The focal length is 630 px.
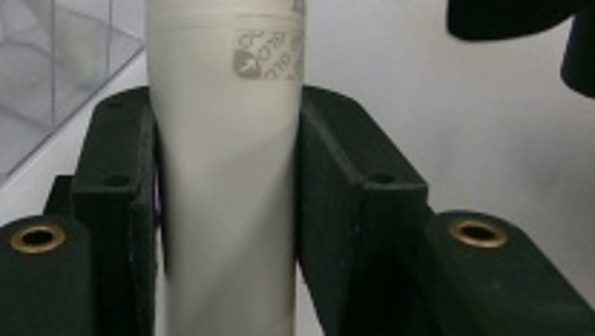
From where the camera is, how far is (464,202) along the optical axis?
0.924ft

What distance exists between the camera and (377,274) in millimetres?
76

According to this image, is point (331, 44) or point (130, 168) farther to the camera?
point (331, 44)

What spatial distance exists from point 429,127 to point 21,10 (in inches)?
7.77

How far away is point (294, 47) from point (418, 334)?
40 millimetres

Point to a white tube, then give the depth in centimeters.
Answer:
[225,182], 8.2 centimeters

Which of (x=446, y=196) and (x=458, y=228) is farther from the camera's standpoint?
(x=446, y=196)

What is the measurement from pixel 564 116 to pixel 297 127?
0.959 ft

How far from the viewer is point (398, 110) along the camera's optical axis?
318 mm

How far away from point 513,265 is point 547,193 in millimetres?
247

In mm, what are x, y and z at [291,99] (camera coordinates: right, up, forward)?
(-1, 9, 87)

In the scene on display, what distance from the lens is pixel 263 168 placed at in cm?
8.3

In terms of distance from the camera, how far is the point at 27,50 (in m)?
0.204

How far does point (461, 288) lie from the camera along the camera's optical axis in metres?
0.064

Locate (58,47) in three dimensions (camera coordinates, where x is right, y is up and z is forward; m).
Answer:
(-0.089, 0.046, 0.223)

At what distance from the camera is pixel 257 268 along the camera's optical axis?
85 mm

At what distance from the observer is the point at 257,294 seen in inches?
3.37

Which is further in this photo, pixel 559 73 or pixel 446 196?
pixel 559 73
